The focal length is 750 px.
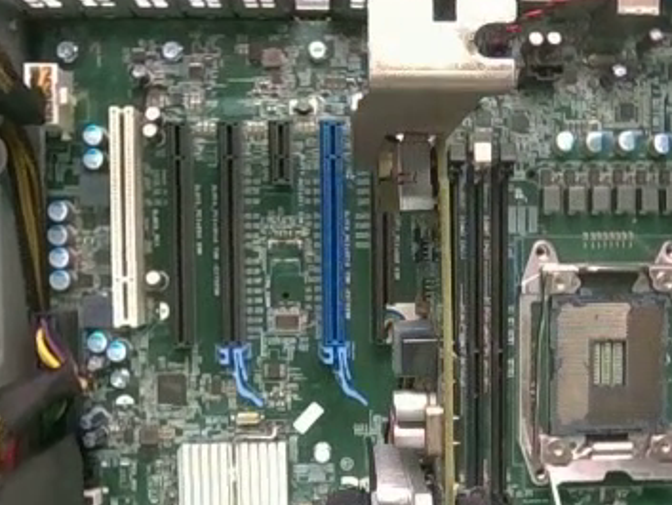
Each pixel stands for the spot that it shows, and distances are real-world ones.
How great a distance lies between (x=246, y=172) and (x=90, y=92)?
0.070 meters

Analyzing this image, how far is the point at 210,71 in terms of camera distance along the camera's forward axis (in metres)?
0.309

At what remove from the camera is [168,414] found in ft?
1.009

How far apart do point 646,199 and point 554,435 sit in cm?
10.5

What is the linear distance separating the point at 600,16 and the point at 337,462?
0.688 feet

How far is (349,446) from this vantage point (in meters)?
0.309

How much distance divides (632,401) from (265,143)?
0.616 feet

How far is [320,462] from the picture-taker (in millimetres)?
308

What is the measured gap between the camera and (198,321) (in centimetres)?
30.8

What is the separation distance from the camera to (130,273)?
29.5cm

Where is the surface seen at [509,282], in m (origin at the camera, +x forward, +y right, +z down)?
(0.310, 0.072, 0.013)

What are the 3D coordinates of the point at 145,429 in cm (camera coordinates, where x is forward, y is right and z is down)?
(30.6, -7.7, 7.2)

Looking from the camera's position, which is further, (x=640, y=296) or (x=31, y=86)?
(x=640, y=296)

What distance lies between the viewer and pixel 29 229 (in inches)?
11.62

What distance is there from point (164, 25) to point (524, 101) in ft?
0.492

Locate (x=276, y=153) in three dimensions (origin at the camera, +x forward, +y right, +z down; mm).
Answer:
(300, -23, -39)

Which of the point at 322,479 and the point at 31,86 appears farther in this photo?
the point at 322,479

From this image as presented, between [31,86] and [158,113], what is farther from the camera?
[158,113]

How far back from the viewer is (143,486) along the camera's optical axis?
0.307 m

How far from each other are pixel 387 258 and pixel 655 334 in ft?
0.389

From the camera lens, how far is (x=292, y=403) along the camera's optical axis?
30.9 cm
